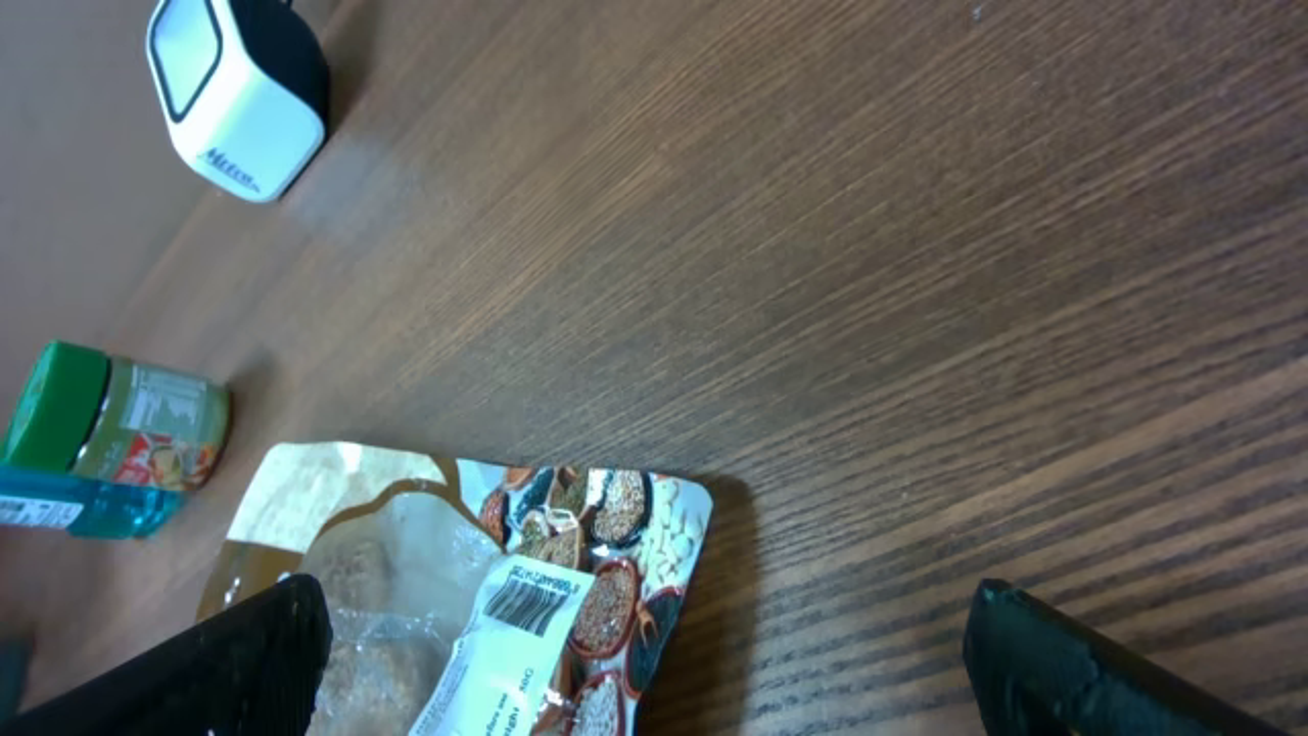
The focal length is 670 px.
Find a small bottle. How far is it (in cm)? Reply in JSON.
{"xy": [119, 420], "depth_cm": 32.9}
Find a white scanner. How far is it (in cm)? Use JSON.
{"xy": [234, 52], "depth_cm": 37.4}
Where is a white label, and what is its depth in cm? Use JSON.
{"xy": [534, 591], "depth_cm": 16.2}
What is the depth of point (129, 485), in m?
0.379
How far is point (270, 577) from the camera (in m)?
0.242
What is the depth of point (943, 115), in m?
0.146
